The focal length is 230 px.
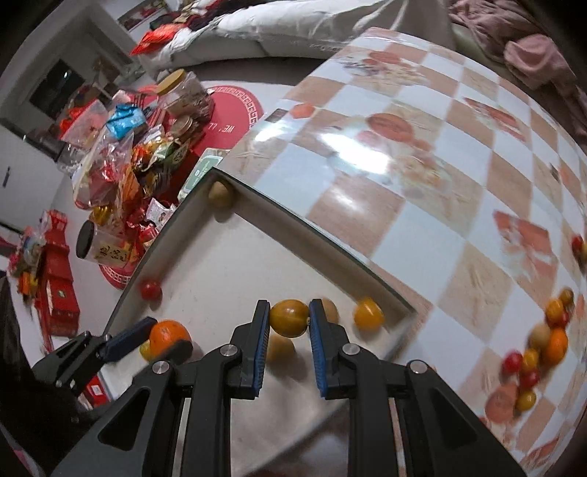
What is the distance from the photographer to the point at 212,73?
132.2 cm

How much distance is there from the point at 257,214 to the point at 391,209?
0.119 m

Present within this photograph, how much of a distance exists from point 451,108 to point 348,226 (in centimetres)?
21.2

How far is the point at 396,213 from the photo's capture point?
0.562 feet

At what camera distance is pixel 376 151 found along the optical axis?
0.190m

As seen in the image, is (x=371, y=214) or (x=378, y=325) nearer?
(x=378, y=325)

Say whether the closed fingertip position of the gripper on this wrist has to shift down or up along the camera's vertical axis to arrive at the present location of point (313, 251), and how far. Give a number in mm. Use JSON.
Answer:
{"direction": "up", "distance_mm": 36}

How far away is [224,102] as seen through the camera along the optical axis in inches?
23.25

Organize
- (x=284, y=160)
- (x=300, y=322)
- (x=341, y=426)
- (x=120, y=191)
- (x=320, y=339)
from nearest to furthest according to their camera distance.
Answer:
(x=320, y=339), (x=300, y=322), (x=341, y=426), (x=284, y=160), (x=120, y=191)

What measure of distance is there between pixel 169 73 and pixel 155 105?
1805mm

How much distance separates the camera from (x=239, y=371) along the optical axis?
69 millimetres

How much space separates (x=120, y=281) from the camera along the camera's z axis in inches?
20.61

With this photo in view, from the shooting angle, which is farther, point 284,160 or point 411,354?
point 284,160

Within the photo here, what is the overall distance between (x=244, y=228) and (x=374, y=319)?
135mm

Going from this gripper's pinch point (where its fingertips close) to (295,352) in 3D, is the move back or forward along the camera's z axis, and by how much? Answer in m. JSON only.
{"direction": "forward", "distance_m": 0.031}

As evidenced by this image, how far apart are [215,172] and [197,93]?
548 mm

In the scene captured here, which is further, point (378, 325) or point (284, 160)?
point (284, 160)

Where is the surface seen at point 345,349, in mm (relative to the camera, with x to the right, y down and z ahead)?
(21, 36, 75)

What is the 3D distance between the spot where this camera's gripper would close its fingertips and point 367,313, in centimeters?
5.3

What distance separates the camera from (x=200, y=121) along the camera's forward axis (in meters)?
0.551

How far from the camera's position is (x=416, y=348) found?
14.0 cm

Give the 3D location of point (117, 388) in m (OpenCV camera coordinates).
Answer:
(-0.213, 0.172, 0.180)

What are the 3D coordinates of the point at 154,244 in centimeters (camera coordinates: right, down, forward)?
(-13.1, -0.6, 19.3)

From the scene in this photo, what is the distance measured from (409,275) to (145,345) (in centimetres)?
24.8

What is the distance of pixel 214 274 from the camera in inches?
7.81

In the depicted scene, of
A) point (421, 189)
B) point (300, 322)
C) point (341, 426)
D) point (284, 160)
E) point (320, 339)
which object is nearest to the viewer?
point (320, 339)

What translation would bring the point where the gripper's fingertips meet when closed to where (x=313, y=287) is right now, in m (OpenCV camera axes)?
(0.018, -0.008, 0.043)
